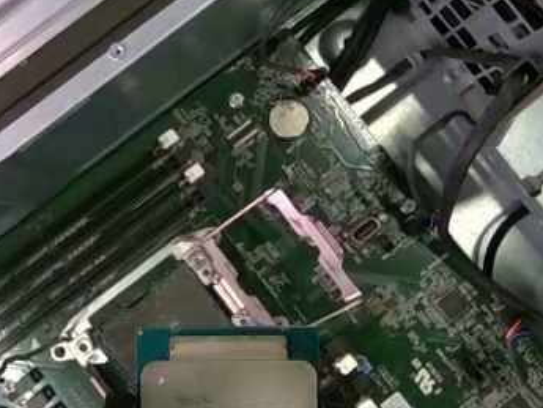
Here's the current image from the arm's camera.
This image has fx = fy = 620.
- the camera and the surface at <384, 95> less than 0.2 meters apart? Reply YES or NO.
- NO
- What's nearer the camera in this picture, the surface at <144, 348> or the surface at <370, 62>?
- the surface at <144, 348>
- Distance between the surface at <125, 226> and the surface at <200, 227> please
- 0.038 meters
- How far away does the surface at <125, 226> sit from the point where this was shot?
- 0.305 meters
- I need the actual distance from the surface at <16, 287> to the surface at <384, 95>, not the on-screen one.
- 0.215 meters
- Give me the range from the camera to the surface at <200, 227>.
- 0.311 meters
